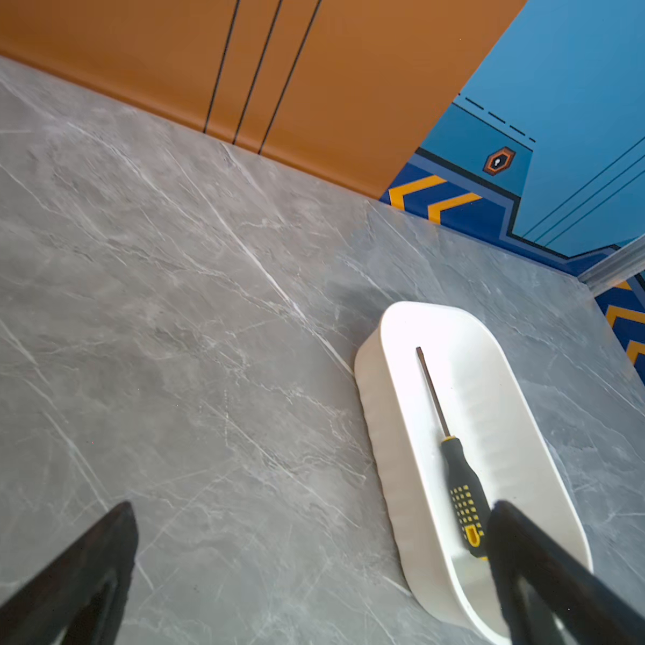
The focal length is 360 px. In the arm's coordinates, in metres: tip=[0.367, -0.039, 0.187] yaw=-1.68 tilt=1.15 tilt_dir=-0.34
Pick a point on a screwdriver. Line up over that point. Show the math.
Screwdriver: pixel (468, 498)
Going straight down, the gripper lands at: (182, 567)
Offset right in the image ≈ 0.231 m
Offset up in the image ≈ 0.050 m
Image right, in the arm's axes = (cos(yaw), sin(yaw)) = (cos(-1.68), sin(-1.68)) = (-0.109, -0.994)
Image up, in the arm's axes = (-sin(yaw), cos(yaw)) = (0.994, -0.109)
Move = offset right × image right + offset up × image up = 0.231 × (-0.109, -0.994) + 0.050 × (0.994, -0.109) = (0.025, -0.235) m
Goal = tip + move = (0.367, -0.039) + (0.025, -0.235) = (0.392, -0.274) m
Length of the move = √(0.025² + (-0.235)²) = 0.236 m
Already lined up (within 0.02 m)? 0.236 ≥ 0.02, so no
